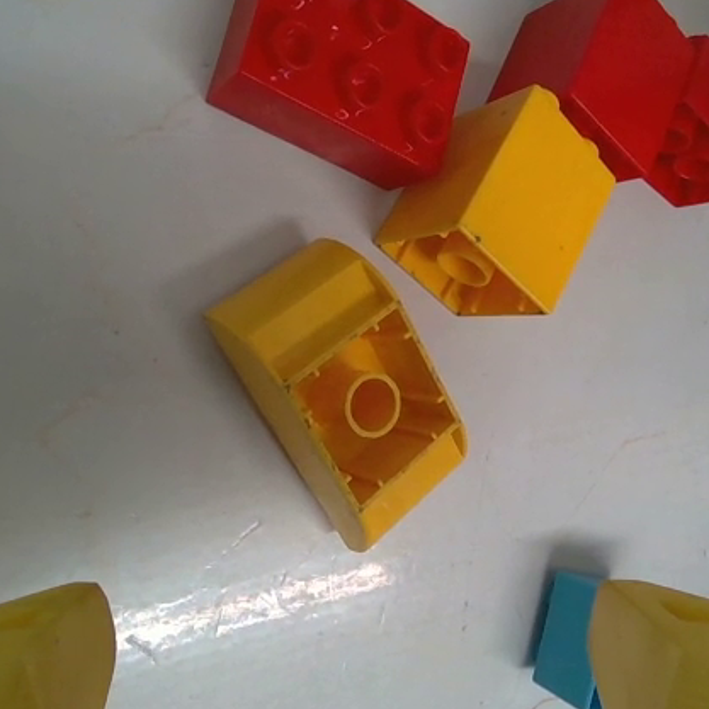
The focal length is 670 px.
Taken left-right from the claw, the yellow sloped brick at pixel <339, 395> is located 0.2 centimetres to the left.
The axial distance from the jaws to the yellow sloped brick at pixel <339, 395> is 5.0 centimetres.
